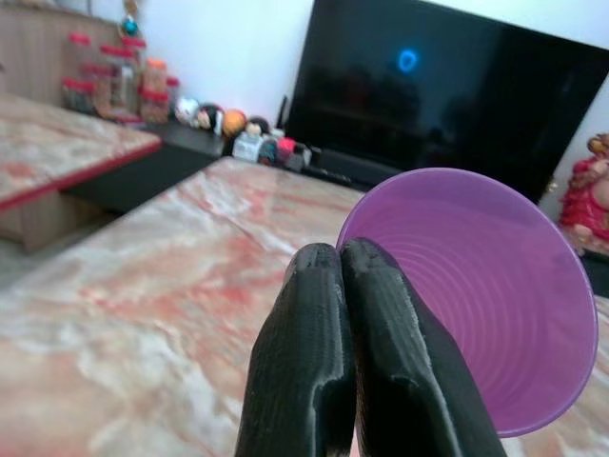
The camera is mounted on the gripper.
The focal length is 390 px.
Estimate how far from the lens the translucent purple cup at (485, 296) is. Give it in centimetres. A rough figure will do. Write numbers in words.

fifteen centimetres

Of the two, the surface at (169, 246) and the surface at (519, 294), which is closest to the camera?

the surface at (519, 294)

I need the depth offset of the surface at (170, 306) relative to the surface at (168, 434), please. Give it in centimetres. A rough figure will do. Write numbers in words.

thirteen centimetres

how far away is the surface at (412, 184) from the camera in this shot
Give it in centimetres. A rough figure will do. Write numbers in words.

fourteen centimetres

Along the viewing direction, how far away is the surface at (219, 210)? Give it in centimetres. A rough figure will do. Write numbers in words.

sixty-five centimetres

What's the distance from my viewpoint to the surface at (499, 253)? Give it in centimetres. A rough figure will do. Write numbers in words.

fourteen centimetres

